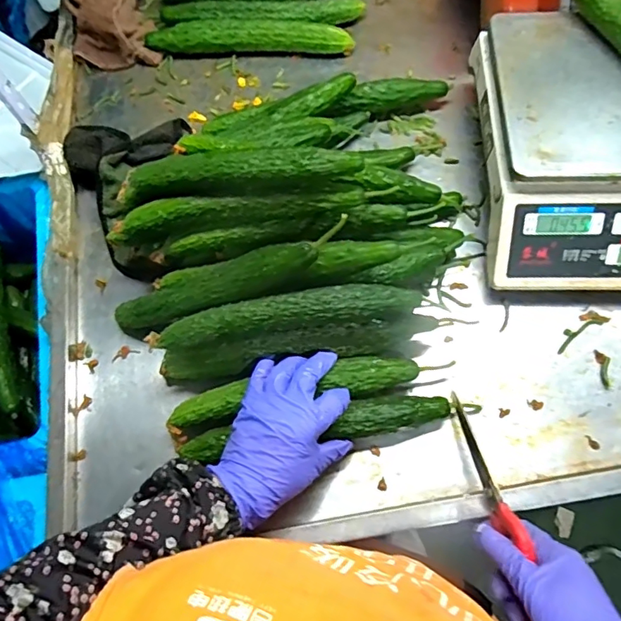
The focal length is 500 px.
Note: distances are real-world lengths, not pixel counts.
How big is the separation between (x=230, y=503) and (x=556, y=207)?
41.2 cm

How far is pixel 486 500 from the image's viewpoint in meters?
0.451

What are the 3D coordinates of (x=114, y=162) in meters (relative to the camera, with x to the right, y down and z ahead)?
(-0.227, -0.172, 0.579)

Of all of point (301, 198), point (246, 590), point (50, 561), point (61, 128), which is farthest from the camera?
point (61, 128)

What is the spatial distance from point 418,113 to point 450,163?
85 mm

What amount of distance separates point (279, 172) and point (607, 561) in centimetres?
117.7

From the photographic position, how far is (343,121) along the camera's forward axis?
615 millimetres

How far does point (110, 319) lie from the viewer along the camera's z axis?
565 millimetres

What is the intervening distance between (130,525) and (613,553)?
117.7cm

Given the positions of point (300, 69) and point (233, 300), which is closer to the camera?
point (233, 300)

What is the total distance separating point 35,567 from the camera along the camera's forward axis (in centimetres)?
33.4

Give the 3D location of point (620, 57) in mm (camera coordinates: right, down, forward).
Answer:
(320, -262, 516)

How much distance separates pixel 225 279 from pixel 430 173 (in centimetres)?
30.9

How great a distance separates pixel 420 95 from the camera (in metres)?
0.624

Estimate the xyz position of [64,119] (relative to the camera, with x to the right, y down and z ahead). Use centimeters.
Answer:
(-31.8, -24.7, 64.7)

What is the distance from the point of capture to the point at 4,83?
0.550 meters

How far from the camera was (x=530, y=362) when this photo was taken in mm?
523

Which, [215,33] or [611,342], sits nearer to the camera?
[611,342]

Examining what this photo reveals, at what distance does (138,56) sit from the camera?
695 mm

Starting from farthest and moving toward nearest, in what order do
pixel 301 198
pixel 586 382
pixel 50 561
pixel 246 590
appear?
1. pixel 586 382
2. pixel 301 198
3. pixel 50 561
4. pixel 246 590

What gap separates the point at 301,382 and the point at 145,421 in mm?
182

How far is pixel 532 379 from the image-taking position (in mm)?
515

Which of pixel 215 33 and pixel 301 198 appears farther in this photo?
pixel 215 33
